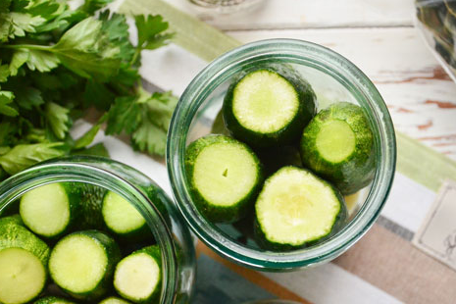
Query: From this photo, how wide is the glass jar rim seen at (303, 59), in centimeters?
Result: Close to 9.5 cm.
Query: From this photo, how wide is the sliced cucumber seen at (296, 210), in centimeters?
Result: Close to 3.6 cm.
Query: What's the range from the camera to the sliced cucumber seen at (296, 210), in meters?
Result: I'd say 0.329 m.
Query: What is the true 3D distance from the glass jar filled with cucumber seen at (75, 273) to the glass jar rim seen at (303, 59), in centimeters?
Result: roughly 13.4 cm
